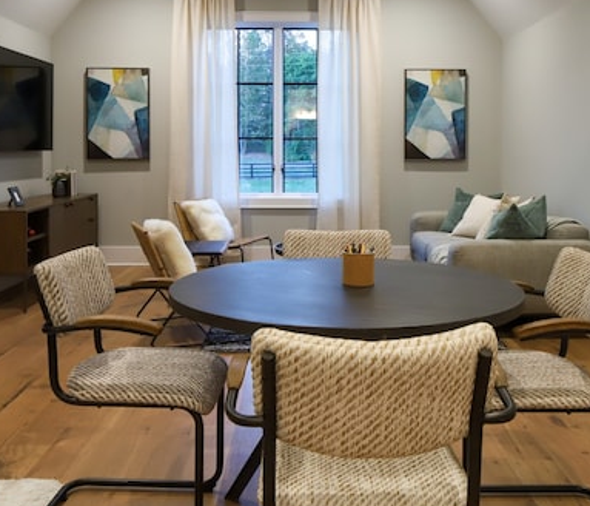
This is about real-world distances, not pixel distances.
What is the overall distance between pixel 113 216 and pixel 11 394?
14.0 feet

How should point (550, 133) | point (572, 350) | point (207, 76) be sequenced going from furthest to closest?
point (207, 76), point (550, 133), point (572, 350)

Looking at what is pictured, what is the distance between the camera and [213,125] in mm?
7558

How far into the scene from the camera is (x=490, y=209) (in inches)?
239

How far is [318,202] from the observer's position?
767 centimetres

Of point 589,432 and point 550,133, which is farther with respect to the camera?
point 550,133

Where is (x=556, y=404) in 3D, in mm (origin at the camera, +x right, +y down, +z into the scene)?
(767, 444, 2152)

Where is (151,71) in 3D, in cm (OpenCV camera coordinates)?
(-145, -183, 763)

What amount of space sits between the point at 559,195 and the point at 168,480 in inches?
170

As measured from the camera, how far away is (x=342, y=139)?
7.57 meters

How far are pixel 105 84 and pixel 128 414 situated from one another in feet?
16.5

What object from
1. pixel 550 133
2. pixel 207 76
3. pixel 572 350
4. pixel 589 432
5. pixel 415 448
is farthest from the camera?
pixel 207 76

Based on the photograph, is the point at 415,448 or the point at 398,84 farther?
the point at 398,84

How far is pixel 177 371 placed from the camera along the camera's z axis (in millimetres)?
2361

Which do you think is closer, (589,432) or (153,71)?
(589,432)

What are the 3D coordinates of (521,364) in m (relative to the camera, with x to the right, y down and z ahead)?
(0.74, 0.36, 2.40)

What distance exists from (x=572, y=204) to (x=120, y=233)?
4494 mm

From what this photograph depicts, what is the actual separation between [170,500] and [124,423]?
792mm

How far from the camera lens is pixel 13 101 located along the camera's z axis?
6175 mm

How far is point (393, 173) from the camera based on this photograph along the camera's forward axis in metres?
7.68

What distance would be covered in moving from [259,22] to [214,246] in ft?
10.1

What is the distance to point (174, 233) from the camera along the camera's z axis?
170 inches

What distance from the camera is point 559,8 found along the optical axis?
232 inches
